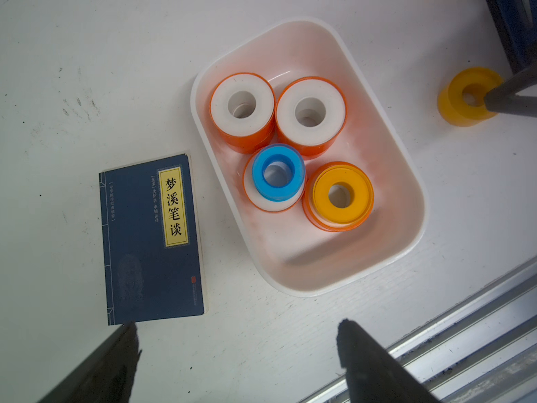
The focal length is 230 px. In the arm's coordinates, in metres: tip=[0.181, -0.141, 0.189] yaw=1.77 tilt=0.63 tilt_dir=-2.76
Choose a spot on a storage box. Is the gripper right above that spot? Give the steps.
Storage box: at (310, 263)
Where the gripper would land: (265, 272)
Gap right in the picture ≈ 0.052 m
Gap up in the picture ≈ 0.010 m
Picture right, in the arm's axes = (cos(yaw), sin(yaw)) = (cos(1.77), sin(1.77)) = (-0.198, 0.980)
Picture up, in the arm's axes = (-sin(yaw), cos(yaw)) = (-0.980, -0.198)
Move = gap right · picture right + gap up · picture up = 0.052 · (-0.198, 0.980) + 0.010 · (-0.980, -0.198) = (-0.020, 0.049) m
New position = tip + move = (0.181, -0.141) + (-0.020, 0.049) = (0.161, -0.092) m
Distance to move = √((-0.020)² + 0.049²) = 0.053 m
Lined up (within 0.02 m)? 0.053 ≥ 0.02, so no
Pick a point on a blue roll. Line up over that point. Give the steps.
Blue roll: at (277, 172)
Where the gripper would land: (265, 272)
Gap right in the picture ≈ 0.017 m
Gap up in the picture ≈ 0.104 m
Picture right, in the arm's axes = (cos(yaw), sin(yaw)) = (cos(1.77), sin(1.77)) = (-0.198, 0.980)
Picture up, in the arm's axes = (-sin(yaw), cos(yaw)) = (-0.980, -0.198)
Move = gap right · picture right + gap up · picture up = 0.017 · (-0.198, 0.980) + 0.104 · (-0.980, -0.198) = (-0.105, -0.004) m
New position = tip + move = (0.181, -0.141) + (-0.105, -0.004) = (0.076, -0.145) m
Distance to move = √((-0.105)² + (-0.004)²) = 0.105 m
Lined up before the move (within 0.02 m)? 0.105 ≥ 0.02, so no
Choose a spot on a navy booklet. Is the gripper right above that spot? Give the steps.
Navy booklet: at (150, 242)
Where the gripper would land: (265, 272)
Gap right in the picture ≈ -0.142 m
Gap up in the picture ≈ 0.033 m
Picture right, in the arm's axes = (cos(yaw), sin(yaw)) = (cos(1.77), sin(1.77)) = (-0.198, 0.980)
Picture up, in the arm's axes = (-sin(yaw), cos(yaw)) = (-0.980, -0.198)
Move = gap right · picture right + gap up · picture up = -0.142 · (-0.198, 0.980) + 0.033 · (-0.980, -0.198) = (-0.004, -0.146) m
New position = tip + move = (0.181, -0.141) + (-0.004, -0.146) = (0.177, -0.287) m
Distance to move = √((-0.004)² + (-0.146)²) = 0.146 m
Lined up (within 0.02 m)? 0.146 ≥ 0.02, so no
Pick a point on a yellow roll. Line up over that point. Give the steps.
Yellow roll: at (341, 194)
Where the gripper would land: (265, 272)
Gap right in the picture ≈ 0.087 m
Gap up in the picture ≈ 0.080 m
Picture right, in the arm's axes = (cos(yaw), sin(yaw)) = (cos(1.77), sin(1.77)) = (-0.198, 0.980)
Picture up, in the arm's axes = (-sin(yaw), cos(yaw)) = (-0.980, -0.198)
Move = gap right · picture right + gap up · picture up = 0.087 · (-0.198, 0.980) + 0.080 · (-0.980, -0.198) = (-0.096, 0.069) m
New position = tip + move = (0.181, -0.141) + (-0.096, 0.069) = (0.085, -0.072) m
Distance to move = √((-0.096)² + 0.069²) = 0.118 m
Lined up before the move (within 0.02 m)? 0.118 ≥ 0.02, so no
